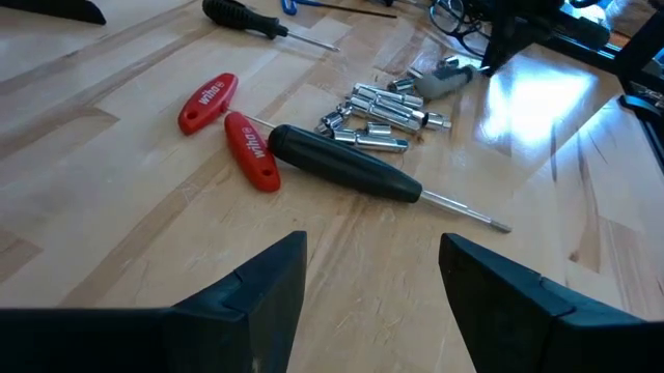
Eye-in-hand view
Question: I want to know how far the black-handled screwdriver at pixel 348,167 is from the camera. Report lengths in cm. Reply in plain English.
Answer: The distance from the camera to the black-handled screwdriver at pixel 348,167 is 24.5 centimetres.

Question: How far does the camera sit from the red-handled pliers at pixel 230,124 in cm? Reply in plain English.
Answer: The red-handled pliers at pixel 230,124 sits 25.7 centimetres from the camera.

Question: What is the true 3D distance from the black-handled screwdriver at pixel 348,167 to the red-handled pliers at pixel 230,124 in cm? Reply in plain English.
Answer: The actual distance between the black-handled screwdriver at pixel 348,167 and the red-handled pliers at pixel 230,124 is close to 9.6 centimetres.

Question: What depth would a depth sensor at the camera report for the point at 123,78 in cm? Reply in plain English.
Answer: From the viewpoint of this photo, the point at 123,78 is 28.2 centimetres away.

Question: does the camera sit more than 6.9 centimetres from the point at 45,316
(yes/no)
Answer: No.

Question: Depth to the point at 551,136, please. Report lengths in cm. Reply in plain English.
Answer: The point at 551,136 sits 38.4 centimetres from the camera.

Question: The point at 123,78 from the point at 45,316, distance in cm? Reply in plain English.
Answer: Straight-line distance, the point at 123,78 to the point at 45,316: 30.6 centimetres.

